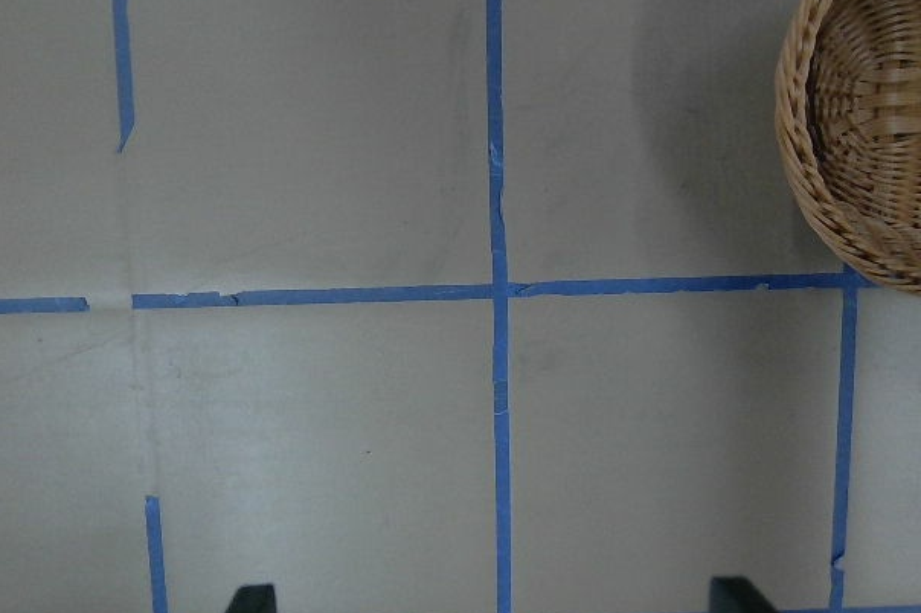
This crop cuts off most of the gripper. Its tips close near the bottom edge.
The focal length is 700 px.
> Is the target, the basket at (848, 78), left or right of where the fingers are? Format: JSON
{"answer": "right"}
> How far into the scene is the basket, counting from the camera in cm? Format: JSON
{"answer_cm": 44.6}
